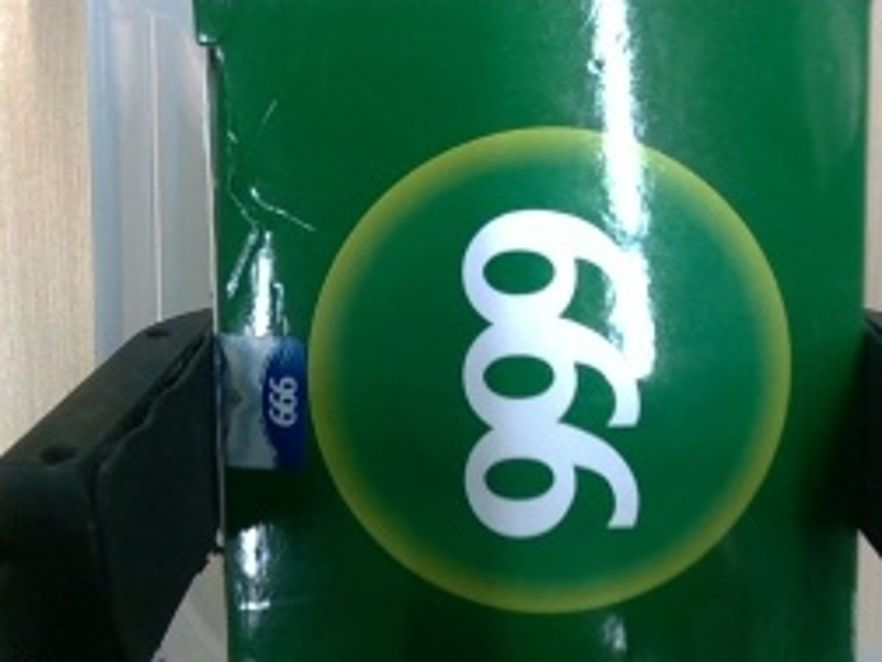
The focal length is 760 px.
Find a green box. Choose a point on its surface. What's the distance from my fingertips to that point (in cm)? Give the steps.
Where the fingertips would meet: at (524, 345), depth ≈ 11.2 cm
Green box: at (540, 169), depth ≈ 7.9 cm
Ahead = object depth − fingertip depth = 7.9 − 11.2 = -3.3 cm
Right of the fingertips ≈ -0.1 cm
Down from the fingertips ≈ -2.0 cm
Distance = √(ahead² + right² + down²) = √((-3.3)² + (-0.1)² + (-2.0)²) = 3.9 cm
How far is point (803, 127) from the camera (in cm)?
8.0
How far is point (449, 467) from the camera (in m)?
0.083
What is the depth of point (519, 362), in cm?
8.1
